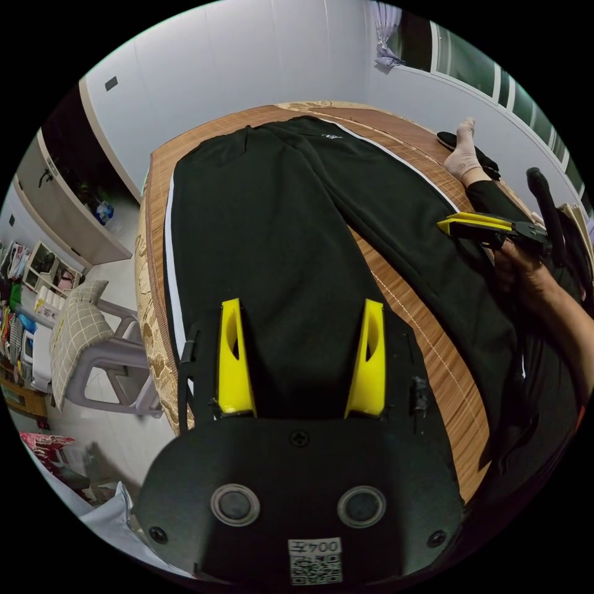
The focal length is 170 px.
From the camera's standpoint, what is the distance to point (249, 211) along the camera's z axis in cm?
26.8

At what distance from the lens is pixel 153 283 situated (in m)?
0.234

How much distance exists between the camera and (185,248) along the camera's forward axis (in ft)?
0.800

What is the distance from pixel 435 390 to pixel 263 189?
1.410 feet

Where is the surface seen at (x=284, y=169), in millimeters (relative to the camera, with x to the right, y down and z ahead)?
(-31, -273, 297)

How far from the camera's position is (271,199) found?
0.897 ft

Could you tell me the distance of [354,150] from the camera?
37.0 cm

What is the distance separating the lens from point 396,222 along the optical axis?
0.258 meters

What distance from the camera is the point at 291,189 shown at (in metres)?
0.276

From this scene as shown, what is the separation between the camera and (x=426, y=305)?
210 mm

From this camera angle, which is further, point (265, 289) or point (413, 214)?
point (413, 214)

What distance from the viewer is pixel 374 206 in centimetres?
27.1

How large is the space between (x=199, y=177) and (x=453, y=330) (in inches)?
23.81

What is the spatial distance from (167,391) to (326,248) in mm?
302

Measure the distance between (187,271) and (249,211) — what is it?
0.467 ft

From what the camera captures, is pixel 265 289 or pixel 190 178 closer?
pixel 265 289

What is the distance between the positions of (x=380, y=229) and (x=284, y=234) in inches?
5.94

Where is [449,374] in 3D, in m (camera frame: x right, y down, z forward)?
(0.206, 0.099, 0.173)

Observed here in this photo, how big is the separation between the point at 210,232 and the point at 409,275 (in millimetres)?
320

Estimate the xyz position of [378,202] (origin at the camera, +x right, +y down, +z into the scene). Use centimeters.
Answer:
(14.9, -18.8, 27.7)

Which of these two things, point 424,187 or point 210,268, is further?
point 424,187
